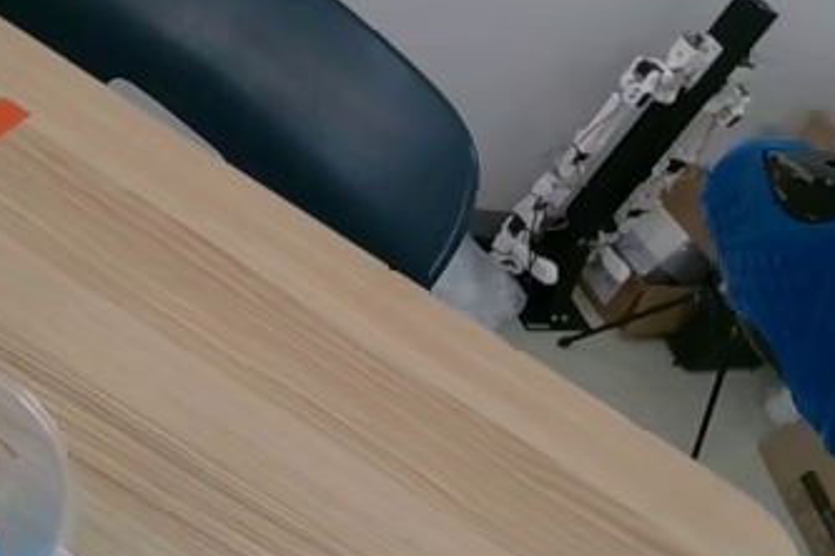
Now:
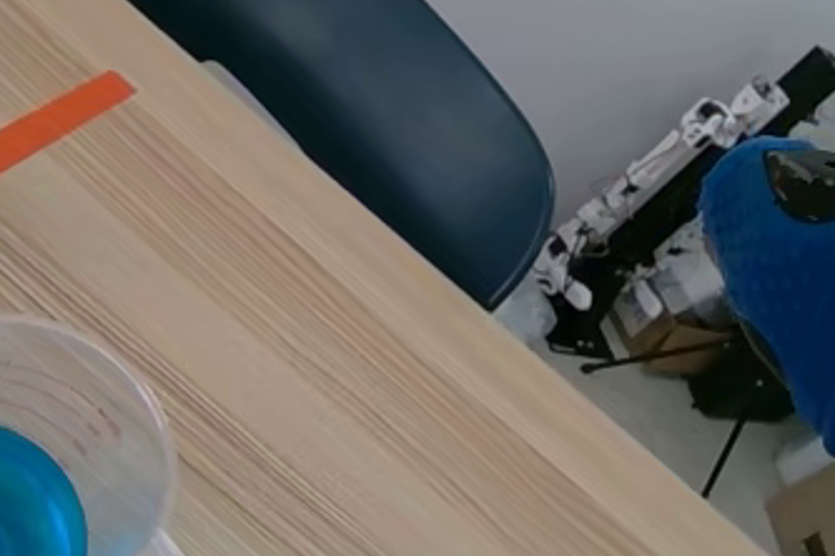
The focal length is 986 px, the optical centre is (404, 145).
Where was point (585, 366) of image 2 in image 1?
[562, 340]
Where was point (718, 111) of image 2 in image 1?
[654, 68]
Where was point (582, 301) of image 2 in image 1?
[549, 276]
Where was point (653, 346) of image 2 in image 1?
[626, 310]
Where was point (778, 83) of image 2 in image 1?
[709, 33]
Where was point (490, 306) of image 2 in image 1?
[429, 284]
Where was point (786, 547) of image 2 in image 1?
[782, 486]
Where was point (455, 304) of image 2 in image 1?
[396, 289]
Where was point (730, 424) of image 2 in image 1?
[712, 376]
